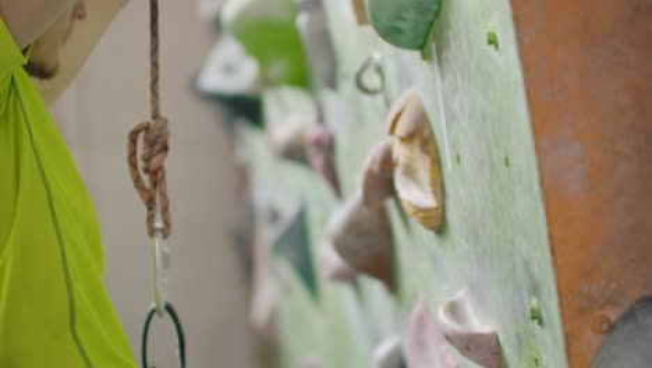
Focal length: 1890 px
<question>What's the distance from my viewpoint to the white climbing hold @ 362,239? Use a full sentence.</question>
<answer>Judging by eye, the white climbing hold @ 362,239 is 8.5 feet from the camera.</answer>
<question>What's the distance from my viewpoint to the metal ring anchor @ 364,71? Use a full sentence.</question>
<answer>Judging by eye, the metal ring anchor @ 364,71 is 8.3 feet from the camera.</answer>
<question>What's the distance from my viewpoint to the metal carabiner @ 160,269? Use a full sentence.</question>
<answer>Judging by eye, the metal carabiner @ 160,269 is 7.1 feet from the camera.</answer>
